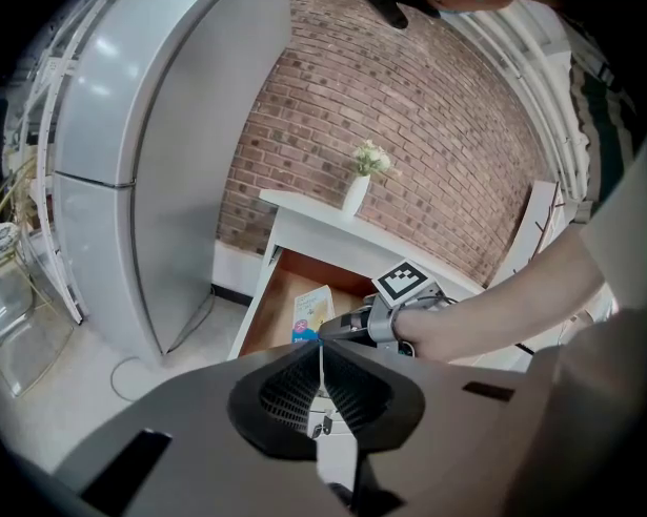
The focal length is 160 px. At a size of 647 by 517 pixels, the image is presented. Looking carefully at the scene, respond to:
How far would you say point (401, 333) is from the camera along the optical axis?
0.163 m

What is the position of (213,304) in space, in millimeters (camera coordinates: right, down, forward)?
(-663, 271, 823)

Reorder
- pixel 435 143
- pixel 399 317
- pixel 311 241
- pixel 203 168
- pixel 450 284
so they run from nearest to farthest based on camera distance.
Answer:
1. pixel 399 317
2. pixel 311 241
3. pixel 450 284
4. pixel 203 168
5. pixel 435 143

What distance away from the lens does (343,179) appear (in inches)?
29.85

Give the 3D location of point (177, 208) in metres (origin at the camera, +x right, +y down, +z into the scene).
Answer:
(-0.460, -0.163, 0.388)

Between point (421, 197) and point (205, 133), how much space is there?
104.0cm

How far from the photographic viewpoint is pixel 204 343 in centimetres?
63.8

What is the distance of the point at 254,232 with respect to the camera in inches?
32.73

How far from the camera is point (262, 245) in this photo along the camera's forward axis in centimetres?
86.4

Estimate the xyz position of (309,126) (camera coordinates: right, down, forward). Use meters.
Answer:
(-0.064, -0.635, 0.643)

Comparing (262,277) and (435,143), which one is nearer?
(262,277)

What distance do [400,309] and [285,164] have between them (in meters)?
0.796

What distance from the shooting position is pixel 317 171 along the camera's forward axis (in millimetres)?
735

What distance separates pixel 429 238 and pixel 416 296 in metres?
0.960

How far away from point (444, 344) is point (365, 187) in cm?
69.5

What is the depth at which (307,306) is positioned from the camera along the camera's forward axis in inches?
12.99

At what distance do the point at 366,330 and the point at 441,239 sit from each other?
105.7 cm

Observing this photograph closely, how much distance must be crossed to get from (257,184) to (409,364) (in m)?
0.878

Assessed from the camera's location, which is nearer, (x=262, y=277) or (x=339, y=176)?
(x=262, y=277)

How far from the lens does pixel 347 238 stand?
284 mm

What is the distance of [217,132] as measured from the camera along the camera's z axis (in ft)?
1.365

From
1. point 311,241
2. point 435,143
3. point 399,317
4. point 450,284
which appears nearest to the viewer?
point 399,317

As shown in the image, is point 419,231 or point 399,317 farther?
point 419,231
